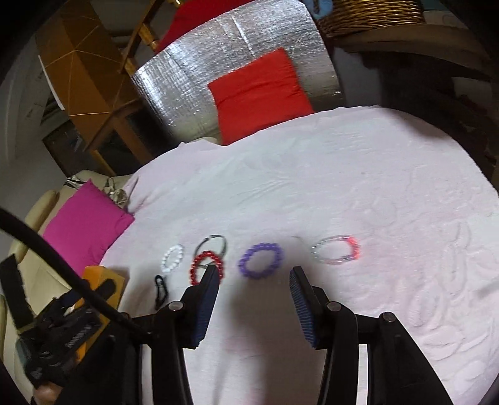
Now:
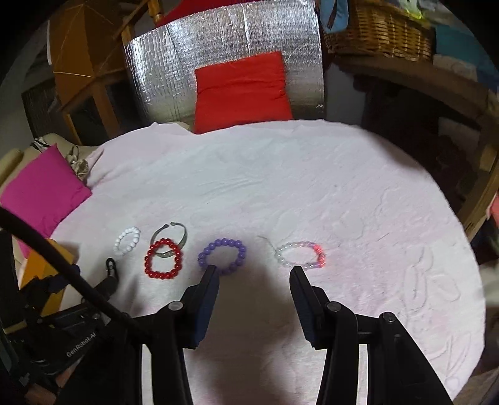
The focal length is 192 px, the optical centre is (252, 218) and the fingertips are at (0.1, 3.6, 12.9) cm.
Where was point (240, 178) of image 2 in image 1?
[270, 182]
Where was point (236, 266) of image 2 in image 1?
[273, 268]
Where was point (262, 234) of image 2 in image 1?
[296, 234]
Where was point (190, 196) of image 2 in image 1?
[226, 207]
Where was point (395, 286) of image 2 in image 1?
[433, 269]
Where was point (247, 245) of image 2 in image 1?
[282, 247]
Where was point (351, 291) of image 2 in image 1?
[387, 280]
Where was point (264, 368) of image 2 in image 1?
[304, 363]
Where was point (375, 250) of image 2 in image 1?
[409, 233]
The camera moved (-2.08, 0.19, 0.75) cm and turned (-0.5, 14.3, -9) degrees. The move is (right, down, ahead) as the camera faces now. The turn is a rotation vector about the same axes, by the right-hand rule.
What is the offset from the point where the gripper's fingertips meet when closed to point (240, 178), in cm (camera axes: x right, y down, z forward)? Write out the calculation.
Same point in image 1: (270, 182)
Lens distortion: too large to triangulate
Depth ≈ 34.6 cm
Right of the camera ≈ -2.3 cm
Down from the camera ≈ -7.5 cm
From the fingertips = (right, down, depth) - fingertips = (-2.3, -7.5, 34.6) - (0.1, 3.6, 12.9) = (-2.4, -11.1, 21.7) cm
Between the fingers? no
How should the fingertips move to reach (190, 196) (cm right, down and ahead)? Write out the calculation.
Same point in image 1: (226, 207)
Lens distortion: too large to triangulate
Depth ≈ 32.9 cm
Right of the camera ≈ -11.1 cm
Down from the camera ≈ -4.0 cm
From the fingertips = (right, down, depth) - fingertips = (-11.1, -4.0, 32.9) - (0.1, 3.6, 12.9) = (-11.2, -7.6, 20.0) cm
Between the fingers? no
